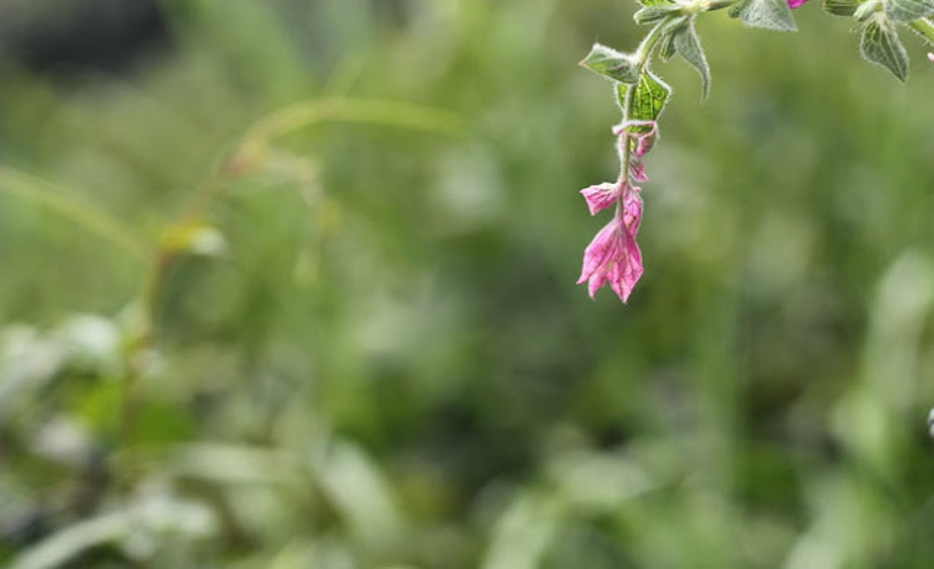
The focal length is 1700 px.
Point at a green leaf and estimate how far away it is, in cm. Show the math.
Pixel: (693, 54)
Edge pixels: (683, 28), (709, 91)
Size in pixels = √((709 − 683)² + (91 − 28)²) = 68 px
True size ≈ 1.2 cm
Distance from the camera = focal length × true size ÷ size in pixels = 1700 × 1.2 ÷ 68 = 30.0 cm
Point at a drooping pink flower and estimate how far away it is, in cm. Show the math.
Pixel: (616, 250)
Edge pixels: (593, 296), (635, 188)
Size in pixels = √((635 − 593)² + (296 − 188)²) = 116 px
True size ≈ 2.1 cm
Distance from the camera = focal length × true size ÷ size in pixels = 1700 × 2.1 ÷ 116 = 30.8 cm
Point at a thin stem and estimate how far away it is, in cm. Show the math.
Pixel: (631, 95)
Edge pixels: (618, 206), (658, 22)
Size in pixels = √((658 − 618)² + (206 − 22)²) = 188 px
True size ≈ 3.2 cm
Distance from the camera = focal length × true size ÷ size in pixels = 1700 × 3.2 ÷ 188 = 28.9 cm
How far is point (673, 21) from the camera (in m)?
0.29
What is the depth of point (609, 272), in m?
0.31
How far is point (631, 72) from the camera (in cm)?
28.7
